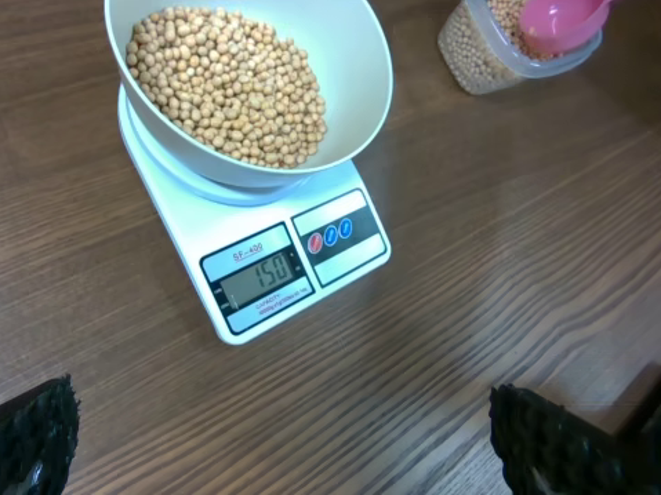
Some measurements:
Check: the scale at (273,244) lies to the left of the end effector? yes
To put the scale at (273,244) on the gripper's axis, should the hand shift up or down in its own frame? down
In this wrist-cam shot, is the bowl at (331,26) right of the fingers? yes
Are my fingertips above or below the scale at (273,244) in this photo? below
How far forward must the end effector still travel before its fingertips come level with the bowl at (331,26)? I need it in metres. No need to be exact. approx. 0.27 metres
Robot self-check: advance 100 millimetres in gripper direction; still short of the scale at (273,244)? yes
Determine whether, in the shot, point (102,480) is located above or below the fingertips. below
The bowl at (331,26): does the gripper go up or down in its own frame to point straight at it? up
